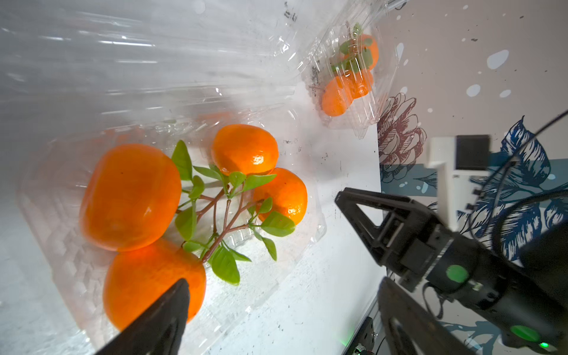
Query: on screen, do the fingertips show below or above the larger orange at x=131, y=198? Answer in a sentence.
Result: The fingertips appear below the larger orange at x=131, y=198 in the frame.
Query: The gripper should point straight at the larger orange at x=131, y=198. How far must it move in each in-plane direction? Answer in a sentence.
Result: The planar move that aligns the end effector with the larger orange at x=131, y=198 is 80 mm left and 29 mm up.
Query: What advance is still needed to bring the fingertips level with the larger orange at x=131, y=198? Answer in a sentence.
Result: For the fingertips to be even with the larger orange at x=131, y=198, the arm must advance 26 mm.
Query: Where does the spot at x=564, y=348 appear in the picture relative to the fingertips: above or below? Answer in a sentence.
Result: The spot at x=564, y=348 appears below the fingertips in the picture.
